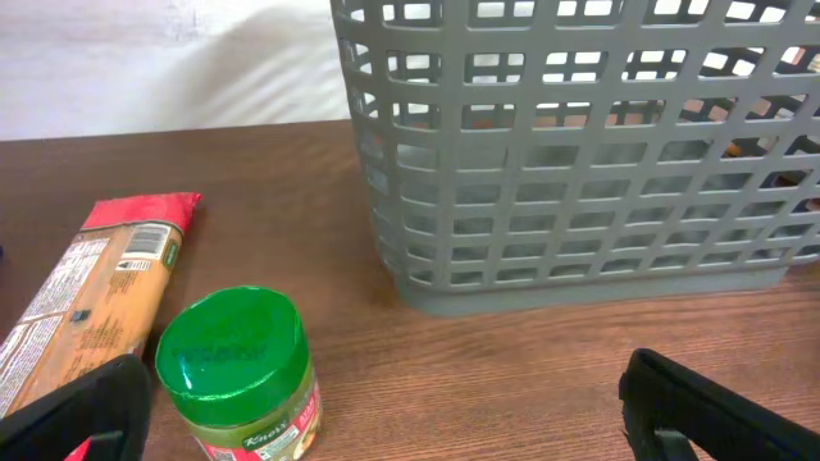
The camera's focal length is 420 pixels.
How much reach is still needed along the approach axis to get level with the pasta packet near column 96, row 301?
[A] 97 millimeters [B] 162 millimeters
B
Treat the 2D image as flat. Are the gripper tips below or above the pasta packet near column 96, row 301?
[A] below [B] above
A
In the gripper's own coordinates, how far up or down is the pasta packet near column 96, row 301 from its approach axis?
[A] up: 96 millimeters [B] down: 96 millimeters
B
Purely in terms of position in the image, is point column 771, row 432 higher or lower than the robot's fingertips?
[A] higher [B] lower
B
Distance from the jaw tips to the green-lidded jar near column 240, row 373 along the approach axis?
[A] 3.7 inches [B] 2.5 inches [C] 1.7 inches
B
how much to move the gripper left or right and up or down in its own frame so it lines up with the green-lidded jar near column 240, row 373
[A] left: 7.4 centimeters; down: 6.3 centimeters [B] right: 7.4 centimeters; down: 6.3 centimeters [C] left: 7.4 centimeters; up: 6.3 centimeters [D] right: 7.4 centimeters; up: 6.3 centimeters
A
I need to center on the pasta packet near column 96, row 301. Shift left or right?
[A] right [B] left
B
